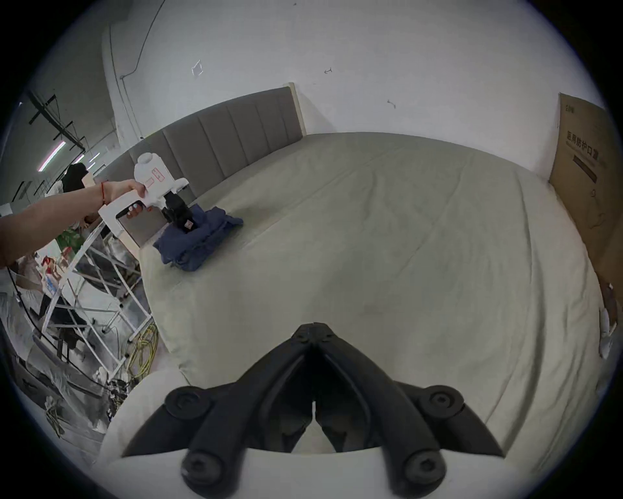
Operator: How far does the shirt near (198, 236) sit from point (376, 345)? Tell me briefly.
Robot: 38.8 cm
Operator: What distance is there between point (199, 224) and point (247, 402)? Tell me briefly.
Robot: My estimate is 43.0 cm.
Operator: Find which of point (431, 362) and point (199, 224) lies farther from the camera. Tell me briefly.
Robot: Point (199, 224) is deeper.
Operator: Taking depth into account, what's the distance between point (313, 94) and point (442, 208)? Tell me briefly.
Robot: I get 104.0 cm.
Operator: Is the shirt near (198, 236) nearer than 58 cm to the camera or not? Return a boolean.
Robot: true
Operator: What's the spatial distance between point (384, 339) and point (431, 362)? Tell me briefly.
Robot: roughly 6.5 cm
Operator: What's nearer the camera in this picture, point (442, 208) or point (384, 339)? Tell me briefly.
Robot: Point (384, 339) is closer to the camera.
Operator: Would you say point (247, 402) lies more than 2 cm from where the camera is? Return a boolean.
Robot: true
